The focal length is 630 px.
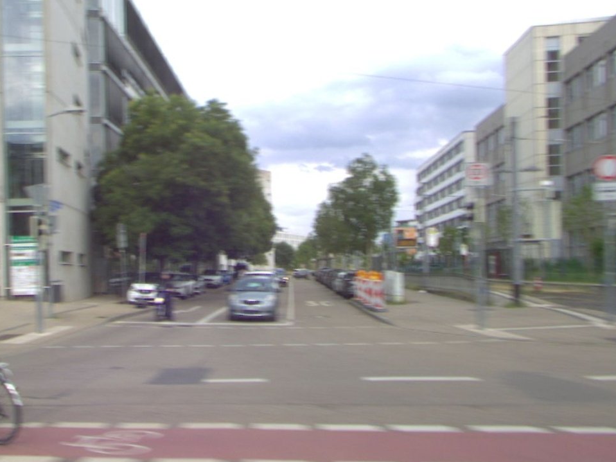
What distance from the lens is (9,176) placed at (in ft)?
88.2

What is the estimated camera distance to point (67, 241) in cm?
2655

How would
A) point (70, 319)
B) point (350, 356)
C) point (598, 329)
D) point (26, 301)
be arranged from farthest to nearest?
point (26, 301) → point (70, 319) → point (598, 329) → point (350, 356)

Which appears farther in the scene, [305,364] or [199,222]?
[199,222]

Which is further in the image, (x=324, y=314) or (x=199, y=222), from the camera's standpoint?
(x=199, y=222)

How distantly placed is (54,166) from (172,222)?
703 centimetres

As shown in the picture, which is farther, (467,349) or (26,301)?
(26,301)

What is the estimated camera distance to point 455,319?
19818mm

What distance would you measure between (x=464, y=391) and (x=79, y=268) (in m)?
24.1

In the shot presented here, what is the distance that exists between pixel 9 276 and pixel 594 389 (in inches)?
889

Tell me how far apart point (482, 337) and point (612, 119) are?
174 ft

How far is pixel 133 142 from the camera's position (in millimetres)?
31873

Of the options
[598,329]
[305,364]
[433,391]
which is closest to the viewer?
[433,391]

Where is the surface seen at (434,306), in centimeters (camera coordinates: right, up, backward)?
(490, -291, -2633)

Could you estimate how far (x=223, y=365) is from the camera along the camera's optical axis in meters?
10.8

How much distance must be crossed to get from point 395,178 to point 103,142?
57.4ft

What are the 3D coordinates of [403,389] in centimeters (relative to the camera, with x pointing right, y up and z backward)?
(119, -195, -831)

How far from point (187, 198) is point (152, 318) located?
473 inches

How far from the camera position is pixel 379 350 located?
489 inches

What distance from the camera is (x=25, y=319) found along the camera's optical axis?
18981 mm

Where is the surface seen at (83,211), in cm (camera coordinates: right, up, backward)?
(-1124, 98, -3037)

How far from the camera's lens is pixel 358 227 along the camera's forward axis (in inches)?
1370

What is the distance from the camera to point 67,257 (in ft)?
90.2
